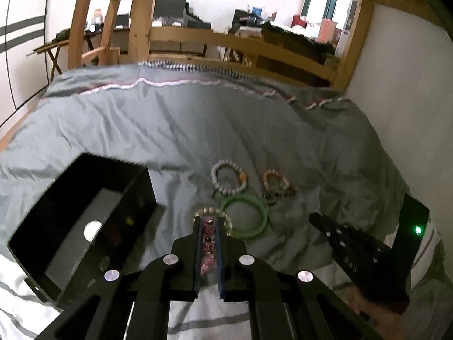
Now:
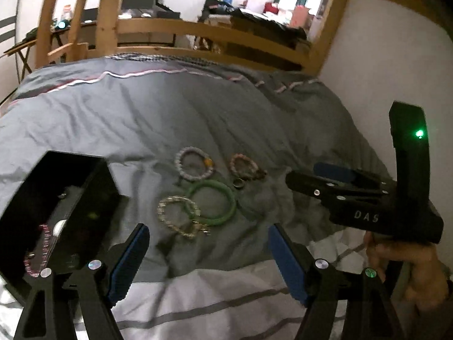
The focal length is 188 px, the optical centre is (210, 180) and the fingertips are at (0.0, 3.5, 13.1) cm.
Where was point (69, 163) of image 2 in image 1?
[105, 166]
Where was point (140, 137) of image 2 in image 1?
[176, 147]
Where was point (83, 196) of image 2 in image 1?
[122, 200]
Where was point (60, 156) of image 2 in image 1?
[95, 158]
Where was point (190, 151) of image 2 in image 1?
[225, 164]
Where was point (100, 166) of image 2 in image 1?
[141, 173]
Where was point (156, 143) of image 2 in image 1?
[192, 154]
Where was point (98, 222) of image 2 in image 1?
[132, 227]
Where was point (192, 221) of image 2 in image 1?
[225, 234]
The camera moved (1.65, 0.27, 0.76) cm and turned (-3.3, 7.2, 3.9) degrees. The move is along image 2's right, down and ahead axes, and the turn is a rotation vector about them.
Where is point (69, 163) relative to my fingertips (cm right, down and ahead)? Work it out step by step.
Match in image 1: (105, 166)
Lens distortion: too large to triangulate
Estimated depth ≈ 19.5 cm
Right of the camera ≈ -18.3 cm
Down from the camera ≈ -2.2 cm
Offset = (right, down, depth) - fingertips = (-18.3, -2.2, 19.5) - (0.0, 3.5, 13.1) = (-18.3, -5.7, 6.4) cm
Would the fingertips close on that exact spot? no
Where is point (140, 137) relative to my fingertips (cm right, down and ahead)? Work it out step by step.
Match in image 1: (176, 147)
Lens distortion: small
Corrected for the turn = (176, 147) rotated by (3.3, -7.2, -3.9) degrees = (148, 138)
Disparity in x = 148 - 140 = 8 px, too small to triangulate
Estimated depth ≈ 29.4 cm
Right of the camera ≈ -11.6 cm
Down from the camera ≈ -7.1 cm
Offset = (right, down, depth) - fingertips = (-11.6, -7.1, 29.4) - (0.0, 3.5, 13.1) = (-11.6, -10.6, 16.3) cm
Would the fingertips close on that exact spot? no
